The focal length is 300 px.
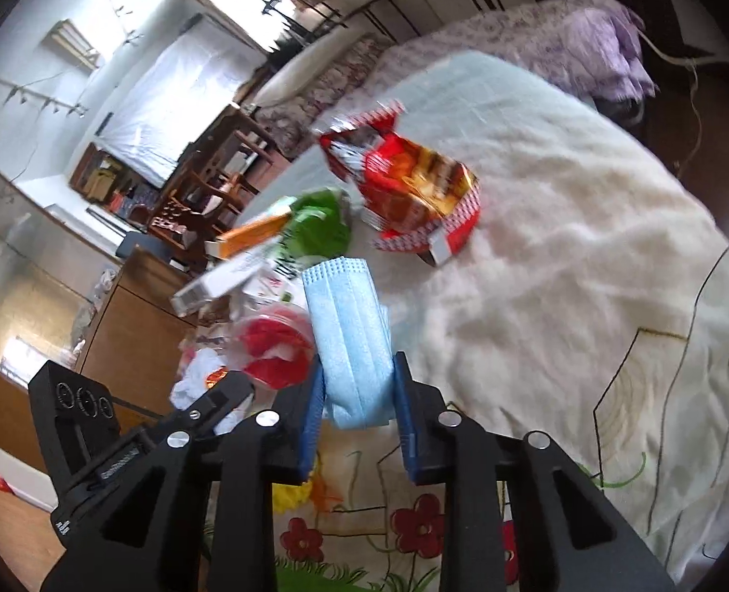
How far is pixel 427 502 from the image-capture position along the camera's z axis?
0.321ft

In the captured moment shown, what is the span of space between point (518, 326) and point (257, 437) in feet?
0.339

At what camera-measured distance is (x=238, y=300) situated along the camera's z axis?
0.203m

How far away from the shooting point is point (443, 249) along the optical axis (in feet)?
0.462

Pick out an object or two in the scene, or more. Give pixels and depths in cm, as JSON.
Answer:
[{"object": "red snack bag", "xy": [407, 191], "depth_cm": 13.5}, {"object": "folded blue face mask", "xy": [350, 326], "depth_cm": 11.3}, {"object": "orange box", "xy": [253, 232], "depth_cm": 21.0}, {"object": "wooden cabinet", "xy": [138, 326], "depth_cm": 83.0}, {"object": "white box", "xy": [224, 283], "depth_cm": 17.2}, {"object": "green packet", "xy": [321, 225], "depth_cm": 20.2}]

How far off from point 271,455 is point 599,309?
0.399ft

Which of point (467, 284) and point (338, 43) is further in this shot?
point (338, 43)

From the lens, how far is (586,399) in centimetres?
7.9

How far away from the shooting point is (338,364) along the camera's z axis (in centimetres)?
10.9

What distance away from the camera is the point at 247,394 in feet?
0.512

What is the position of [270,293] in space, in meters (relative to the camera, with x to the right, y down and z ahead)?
(-0.061, -0.002, 0.187)

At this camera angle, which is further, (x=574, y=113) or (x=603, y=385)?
(x=574, y=113)

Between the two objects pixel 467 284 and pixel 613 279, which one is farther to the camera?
pixel 467 284

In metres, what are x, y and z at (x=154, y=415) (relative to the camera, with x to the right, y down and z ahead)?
(-0.547, 0.319, 0.589)

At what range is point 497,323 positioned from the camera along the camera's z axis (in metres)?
0.117

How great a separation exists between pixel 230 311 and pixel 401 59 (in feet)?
4.632

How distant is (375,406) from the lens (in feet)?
0.347
